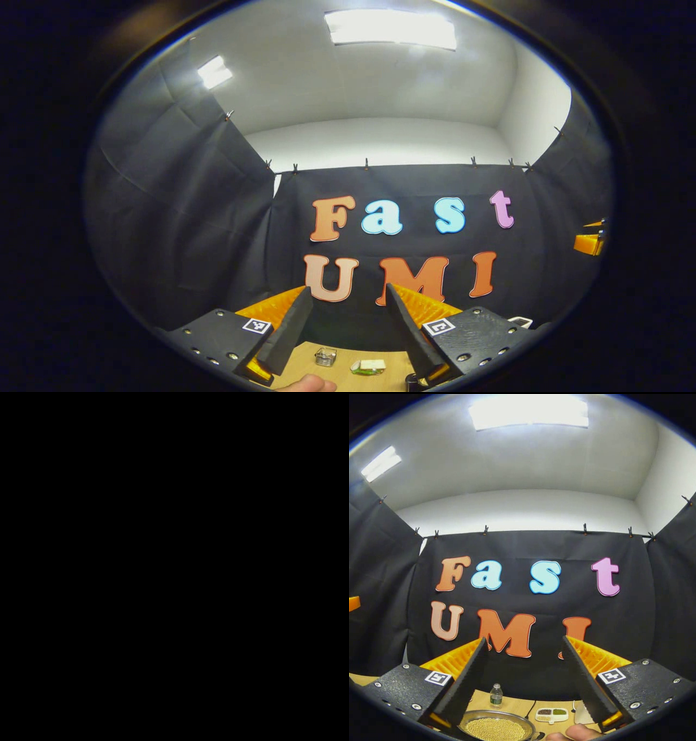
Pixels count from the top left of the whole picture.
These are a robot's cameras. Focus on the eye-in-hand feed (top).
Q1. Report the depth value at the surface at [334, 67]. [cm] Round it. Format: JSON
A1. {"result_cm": 88}

